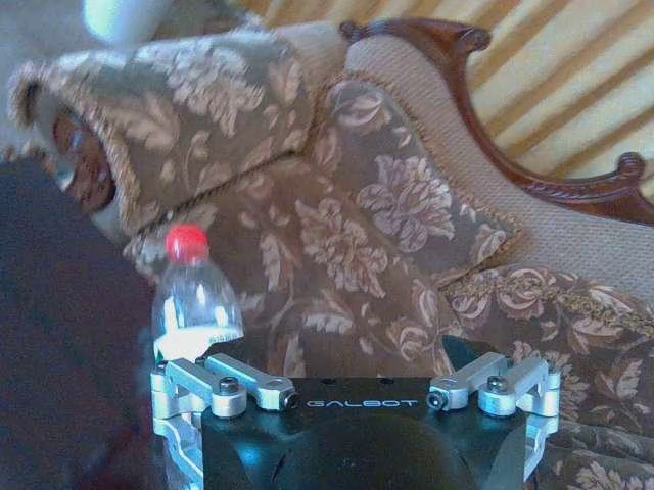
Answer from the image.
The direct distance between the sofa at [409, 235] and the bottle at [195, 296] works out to 0.96m.
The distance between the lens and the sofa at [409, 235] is 1.18m.
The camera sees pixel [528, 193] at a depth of 1.26m.
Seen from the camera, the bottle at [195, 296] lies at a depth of 0.29m.
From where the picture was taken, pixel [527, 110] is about 1.63m away.
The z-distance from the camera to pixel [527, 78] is 1.56m.
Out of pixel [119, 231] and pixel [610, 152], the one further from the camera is pixel [610, 152].
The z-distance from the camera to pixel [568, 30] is 1.43m.
